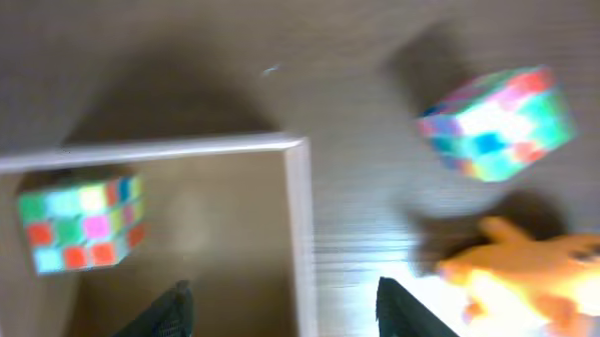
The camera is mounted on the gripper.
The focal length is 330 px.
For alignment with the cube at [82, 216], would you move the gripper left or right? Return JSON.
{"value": "left"}

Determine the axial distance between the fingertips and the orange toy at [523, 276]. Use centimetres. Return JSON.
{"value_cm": 12.2}

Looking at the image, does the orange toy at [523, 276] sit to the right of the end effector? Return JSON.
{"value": true}

